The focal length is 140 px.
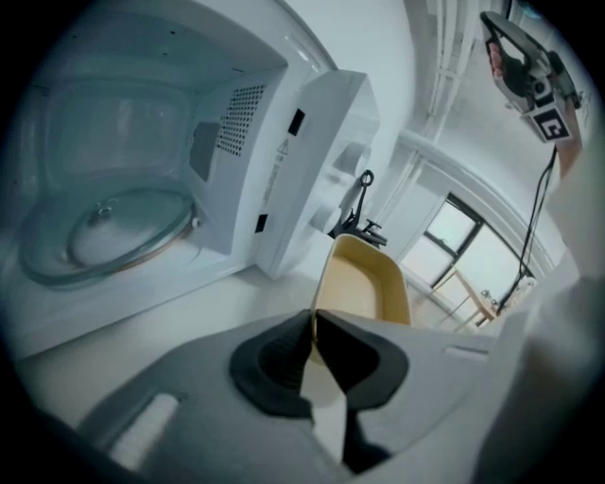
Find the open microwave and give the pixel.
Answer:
[236, 124]

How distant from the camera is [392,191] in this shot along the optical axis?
99.49 inches

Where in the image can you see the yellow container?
(364, 283)

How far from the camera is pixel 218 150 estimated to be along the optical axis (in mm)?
138

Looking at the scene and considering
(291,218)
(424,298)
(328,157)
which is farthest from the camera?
(424,298)

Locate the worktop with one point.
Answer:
(180,318)

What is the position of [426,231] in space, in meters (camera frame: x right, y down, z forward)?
(2.433, -0.219, 2.399)

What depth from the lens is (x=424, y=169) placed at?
2149mm

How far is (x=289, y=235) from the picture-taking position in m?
0.171

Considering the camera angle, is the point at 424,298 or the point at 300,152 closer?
the point at 300,152

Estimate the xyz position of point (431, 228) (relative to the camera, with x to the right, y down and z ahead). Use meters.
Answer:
(2.508, -0.275, 2.335)

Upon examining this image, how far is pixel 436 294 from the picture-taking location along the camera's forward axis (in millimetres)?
2259

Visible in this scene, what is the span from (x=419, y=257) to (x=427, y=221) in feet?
2.605

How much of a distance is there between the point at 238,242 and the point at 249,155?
100 mm

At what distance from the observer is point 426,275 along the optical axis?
2541mm

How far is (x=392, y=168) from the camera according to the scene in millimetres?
2509

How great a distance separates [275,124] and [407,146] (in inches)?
132.23

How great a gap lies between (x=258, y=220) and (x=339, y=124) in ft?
0.447

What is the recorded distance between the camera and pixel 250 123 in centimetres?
10.3
